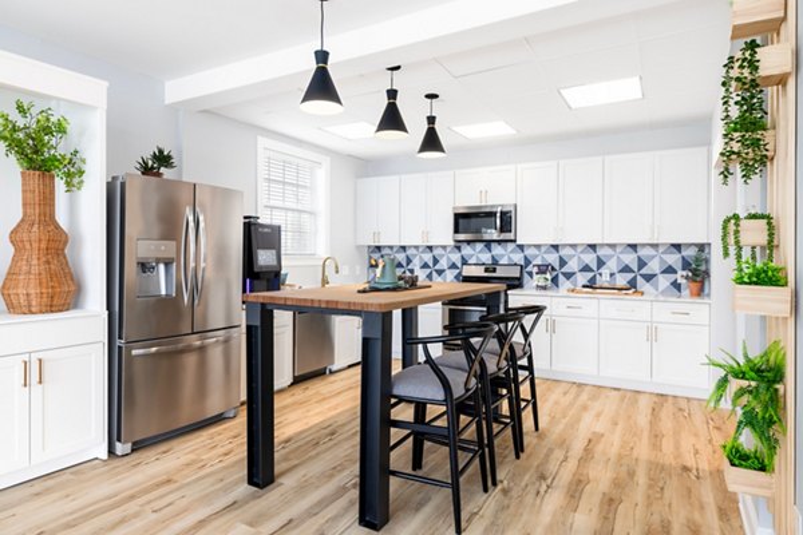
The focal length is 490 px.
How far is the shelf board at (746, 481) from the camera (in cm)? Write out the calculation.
Edges: (724, 474), (774, 490)
Physical size ~ 17.5 cm
Size in pixels = sqrt((774 - 724)**2 + (490 - 474)**2) = 52 px
Depth = focal length * physical size / size in pixels = 490 * 17.5 / 52 = 164.9 cm
